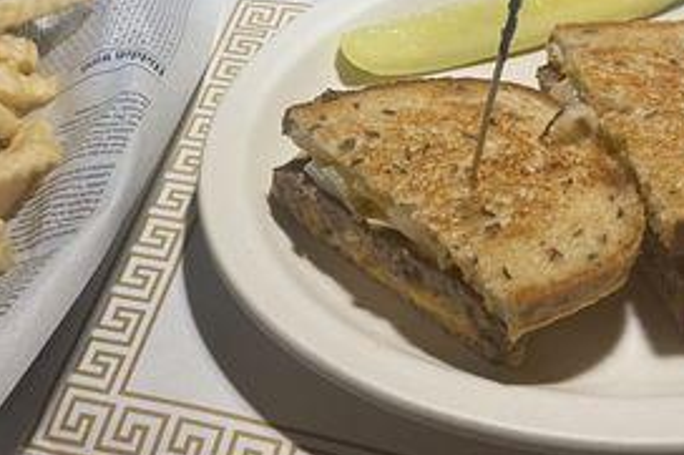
The dill pickle spear near 534,18 and the grilled sandwich half near 456,219: which is further from the camera? the dill pickle spear
